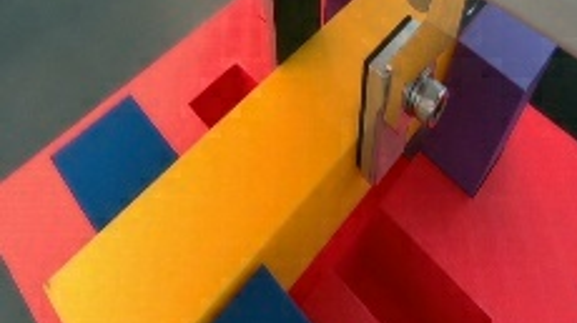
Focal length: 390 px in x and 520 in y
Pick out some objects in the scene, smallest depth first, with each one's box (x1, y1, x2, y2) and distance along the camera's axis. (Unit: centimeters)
blue block: [53, 98, 176, 230]; 12.5 cm
purple block: [421, 5, 554, 195]; 14.9 cm

